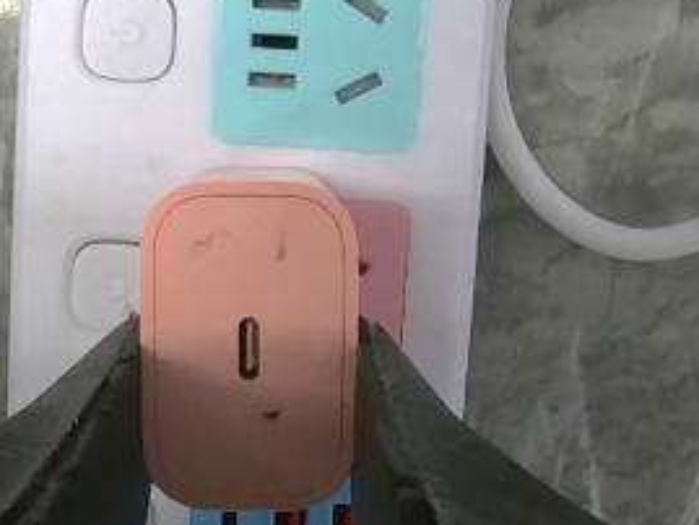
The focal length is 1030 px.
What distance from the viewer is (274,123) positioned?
16.6cm

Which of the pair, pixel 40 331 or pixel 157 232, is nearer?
pixel 157 232

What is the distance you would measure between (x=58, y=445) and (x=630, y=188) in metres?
0.136

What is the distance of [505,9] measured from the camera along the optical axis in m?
0.192

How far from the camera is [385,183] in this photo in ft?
0.554

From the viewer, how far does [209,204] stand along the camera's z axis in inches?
5.00

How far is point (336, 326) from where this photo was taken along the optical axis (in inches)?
5.11

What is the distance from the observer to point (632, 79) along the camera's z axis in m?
0.199

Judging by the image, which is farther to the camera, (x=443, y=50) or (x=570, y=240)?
(x=570, y=240)

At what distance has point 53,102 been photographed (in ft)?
0.538

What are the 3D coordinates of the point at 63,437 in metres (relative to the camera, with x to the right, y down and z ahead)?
(-0.029, 0.017, 0.101)

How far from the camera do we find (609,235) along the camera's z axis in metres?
0.201

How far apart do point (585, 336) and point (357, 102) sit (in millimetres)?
72

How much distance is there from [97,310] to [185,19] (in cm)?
5.0

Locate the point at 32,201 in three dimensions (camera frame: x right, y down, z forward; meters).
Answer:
(-0.053, -0.010, 0.166)

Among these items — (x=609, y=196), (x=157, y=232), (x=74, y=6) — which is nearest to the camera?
(x=157, y=232)

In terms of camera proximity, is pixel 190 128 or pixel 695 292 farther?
pixel 695 292

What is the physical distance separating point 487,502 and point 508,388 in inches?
4.77

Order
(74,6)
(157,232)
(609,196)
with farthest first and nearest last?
(609,196)
(74,6)
(157,232)

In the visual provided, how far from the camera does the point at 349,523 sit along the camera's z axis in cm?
17.6

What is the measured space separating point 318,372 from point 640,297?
0.097 m

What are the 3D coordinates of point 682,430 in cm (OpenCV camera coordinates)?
(6.6, 3.3, 21.0)
